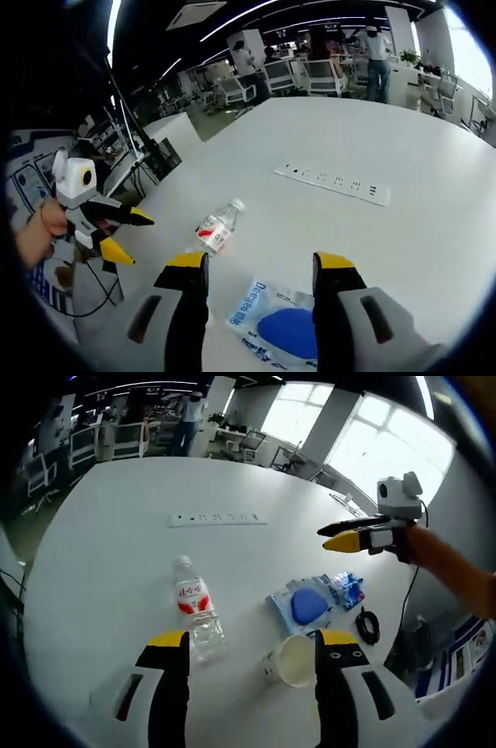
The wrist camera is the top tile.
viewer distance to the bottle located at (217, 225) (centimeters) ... 29.5
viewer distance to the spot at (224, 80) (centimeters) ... 269.7
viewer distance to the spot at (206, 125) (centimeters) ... 359.8
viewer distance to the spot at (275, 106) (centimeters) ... 83.1
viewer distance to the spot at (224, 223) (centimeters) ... 30.5
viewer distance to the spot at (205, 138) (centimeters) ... 291.6
